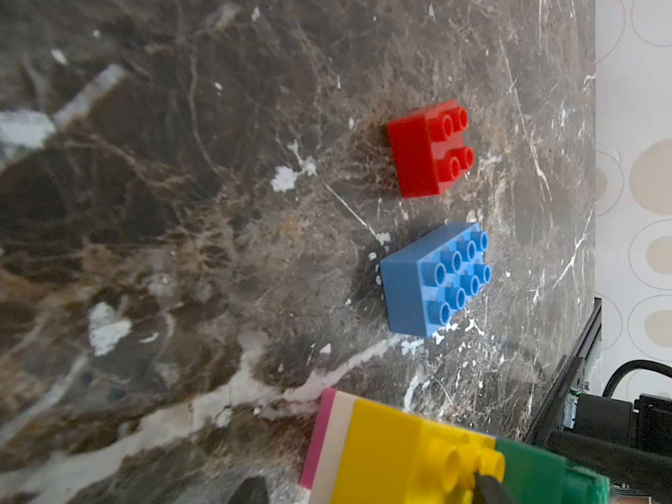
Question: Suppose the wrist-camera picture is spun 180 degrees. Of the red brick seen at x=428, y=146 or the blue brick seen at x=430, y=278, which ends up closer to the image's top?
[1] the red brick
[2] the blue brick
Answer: 2

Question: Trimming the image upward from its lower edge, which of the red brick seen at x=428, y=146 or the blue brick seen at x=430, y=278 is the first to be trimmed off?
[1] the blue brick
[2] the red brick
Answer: 1

